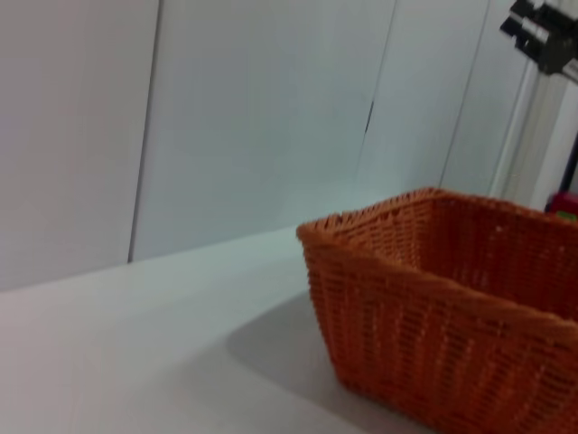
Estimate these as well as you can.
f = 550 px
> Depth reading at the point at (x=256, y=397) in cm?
37.2
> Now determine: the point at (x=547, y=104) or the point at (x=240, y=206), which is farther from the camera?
point at (x=547, y=104)
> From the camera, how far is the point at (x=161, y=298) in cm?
48.0
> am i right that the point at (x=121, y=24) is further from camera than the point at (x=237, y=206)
No.
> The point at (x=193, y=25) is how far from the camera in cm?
47.7
